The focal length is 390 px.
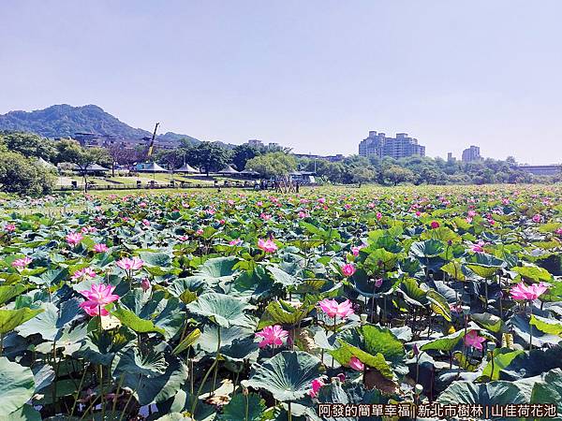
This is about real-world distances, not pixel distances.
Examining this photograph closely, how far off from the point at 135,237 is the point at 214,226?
1.76 m

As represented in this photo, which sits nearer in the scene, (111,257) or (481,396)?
(481,396)

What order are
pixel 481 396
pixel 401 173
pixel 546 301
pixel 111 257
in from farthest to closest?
pixel 401 173 > pixel 111 257 > pixel 546 301 > pixel 481 396

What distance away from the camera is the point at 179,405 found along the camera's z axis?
6.31ft

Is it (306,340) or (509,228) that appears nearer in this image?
(306,340)

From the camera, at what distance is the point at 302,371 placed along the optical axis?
67.7 inches

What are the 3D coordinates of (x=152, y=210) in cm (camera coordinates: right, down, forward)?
(-375, -1, 1147)

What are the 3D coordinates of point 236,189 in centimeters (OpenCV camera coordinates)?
(-453, -215, 4012)

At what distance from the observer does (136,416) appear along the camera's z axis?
87.7 inches

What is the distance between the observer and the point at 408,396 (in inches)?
69.6

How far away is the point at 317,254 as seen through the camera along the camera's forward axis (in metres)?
4.20

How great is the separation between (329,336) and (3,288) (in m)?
1.83

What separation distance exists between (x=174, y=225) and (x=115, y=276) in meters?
5.23

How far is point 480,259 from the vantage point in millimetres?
3193

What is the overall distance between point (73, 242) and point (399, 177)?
2867 inches

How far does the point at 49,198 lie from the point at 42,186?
504 cm

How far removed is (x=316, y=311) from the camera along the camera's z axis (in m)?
2.53

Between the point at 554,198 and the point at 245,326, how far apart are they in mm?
18196

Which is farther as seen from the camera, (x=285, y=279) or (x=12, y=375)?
(x=285, y=279)

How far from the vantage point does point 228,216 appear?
930cm

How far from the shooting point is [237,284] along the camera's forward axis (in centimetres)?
275

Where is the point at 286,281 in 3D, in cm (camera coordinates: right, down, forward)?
(4, 50, 278)

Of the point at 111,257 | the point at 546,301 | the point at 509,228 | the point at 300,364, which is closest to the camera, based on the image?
the point at 300,364
